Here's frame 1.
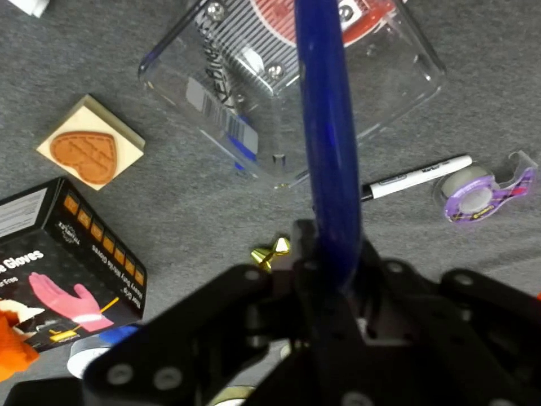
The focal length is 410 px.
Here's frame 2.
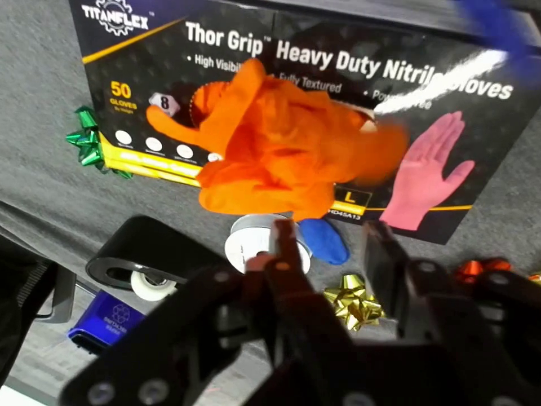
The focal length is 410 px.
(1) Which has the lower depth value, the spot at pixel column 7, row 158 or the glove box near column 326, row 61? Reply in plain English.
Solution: That would be the glove box near column 326, row 61.
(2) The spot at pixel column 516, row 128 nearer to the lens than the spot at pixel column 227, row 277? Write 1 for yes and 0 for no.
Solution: 0
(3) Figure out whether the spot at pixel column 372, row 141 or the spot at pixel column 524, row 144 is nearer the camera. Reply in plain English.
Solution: That's the spot at pixel column 372, row 141.
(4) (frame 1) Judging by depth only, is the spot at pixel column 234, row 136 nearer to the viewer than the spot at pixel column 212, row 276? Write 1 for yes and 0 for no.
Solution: 1
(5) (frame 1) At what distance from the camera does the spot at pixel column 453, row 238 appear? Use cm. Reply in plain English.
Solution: Somewhere near 44.4 cm.
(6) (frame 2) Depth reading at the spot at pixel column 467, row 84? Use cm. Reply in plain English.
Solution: 20.0 cm from the camera.
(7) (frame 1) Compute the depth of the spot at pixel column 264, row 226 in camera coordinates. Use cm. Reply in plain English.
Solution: The spot at pixel column 264, row 226 sits about 38.7 cm away.
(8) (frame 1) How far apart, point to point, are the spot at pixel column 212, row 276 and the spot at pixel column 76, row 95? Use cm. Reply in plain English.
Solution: Just about 22.2 cm.
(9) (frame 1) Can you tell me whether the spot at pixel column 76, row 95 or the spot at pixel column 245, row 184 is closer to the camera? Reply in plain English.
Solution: I'd say the spot at pixel column 76, row 95.
